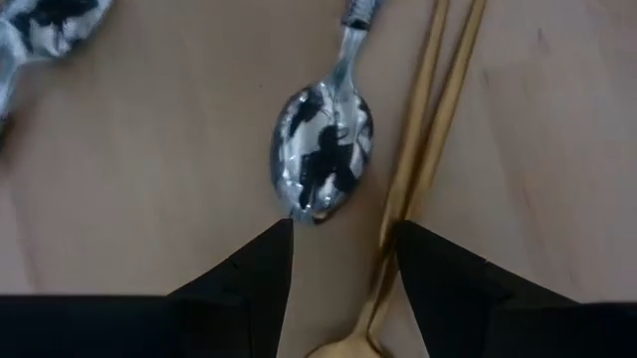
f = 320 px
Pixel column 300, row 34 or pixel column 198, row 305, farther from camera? I'd go with pixel column 300, row 34.
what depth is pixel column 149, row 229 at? 12.0 cm or so.
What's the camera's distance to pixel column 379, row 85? Pixel column 379, row 85 sits about 11.8 cm away.
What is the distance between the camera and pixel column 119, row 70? Pixel column 119, row 70 sits about 12.2 cm away.
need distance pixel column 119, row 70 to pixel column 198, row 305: 11.8 cm or so.
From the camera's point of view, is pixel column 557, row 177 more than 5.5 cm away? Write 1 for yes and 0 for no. 1
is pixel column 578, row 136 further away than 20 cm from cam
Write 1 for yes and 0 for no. 0
